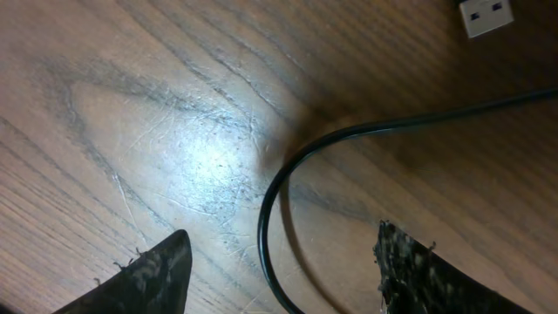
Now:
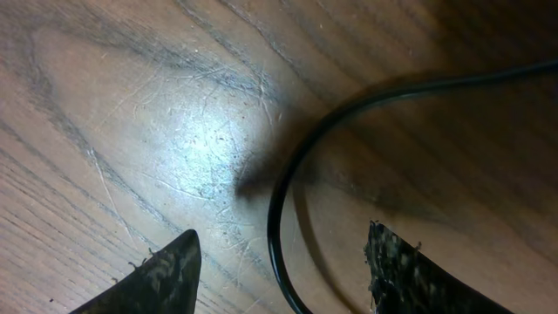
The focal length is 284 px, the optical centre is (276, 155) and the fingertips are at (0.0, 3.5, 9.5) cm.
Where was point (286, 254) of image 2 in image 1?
[276, 258]
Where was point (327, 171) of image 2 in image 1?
[306, 190]
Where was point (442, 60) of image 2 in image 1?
[393, 105]
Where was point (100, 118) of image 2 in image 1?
[123, 150]
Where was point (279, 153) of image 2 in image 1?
[267, 177]
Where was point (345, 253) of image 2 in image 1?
[325, 257]
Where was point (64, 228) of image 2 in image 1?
[92, 239]
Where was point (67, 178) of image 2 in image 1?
[96, 198]
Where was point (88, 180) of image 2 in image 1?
[113, 199]
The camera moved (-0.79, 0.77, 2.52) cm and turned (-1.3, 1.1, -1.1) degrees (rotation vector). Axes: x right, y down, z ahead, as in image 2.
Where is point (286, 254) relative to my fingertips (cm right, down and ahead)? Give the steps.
Same point in image 1: (276, 258)
Lens distortion: small
With the camera's turn undone = (276, 258) rotated by (1.3, -1.1, 1.1) degrees = (269, 251)
Parallax in x = 269 - 286 = -17 px
Pixels from centre = 269 - 276 = -7 px
Depth = (focal length * move right - pixels from centre * move ahead) / parallax = (284 * (-0.79) - (-7) * 2.52) / (-17) = (-224.36 - (-17.64)) / (-17) = -206.72 / (-17) = 12.2 cm
Right of the camera = (x - centre x) * depth / focal length = (286 - 276) * 12.2 / 284 = 0.4 cm
Down from the camera = (y - centre y) * depth / focal length = (254 - 155) * 12.2 / 284 = 4.3 cm
From the fingertips = (right, down, depth) - fingertips = (0.4, 4.3, 12.2) - (0.0, 3.5, 9.5) = (0.4, 0.8, 2.7) cm
Between the fingers? no
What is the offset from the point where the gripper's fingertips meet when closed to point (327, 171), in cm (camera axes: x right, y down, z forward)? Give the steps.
Same point in image 1: (306, 190)
Lens distortion: small
With the camera's turn undone = (306, 190) rotated by (1.3, -1.1, 1.1) degrees = (300, 184)
Parallax in x = 300 - 327 = -27 px
Pixels from centre = 300 - 276 = 24 px
Depth = (focal length * move right - pixels from centre * move ahead) / parallax = (284 * (-0.79) - 24 * 2.52) / (-27) = (-224.36 - 60.48) / (-27) = -284.84 / (-27) = 10.5 cm
Right of the camera = (x - centre x) * depth / focal length = (327 - 276) * 10.5 / 284 = 1.9 cm
Down from the camera = (y - centre y) * depth / focal length = (171 - 155) * 10.5 / 284 = 0.6 cm
From the fingertips = (right, down, depth) - fingertips = (1.9, 0.6, 10.5) - (0.0, 3.5, 9.5) = (1.9, -2.9, 1.0) cm
Between the fingers? no
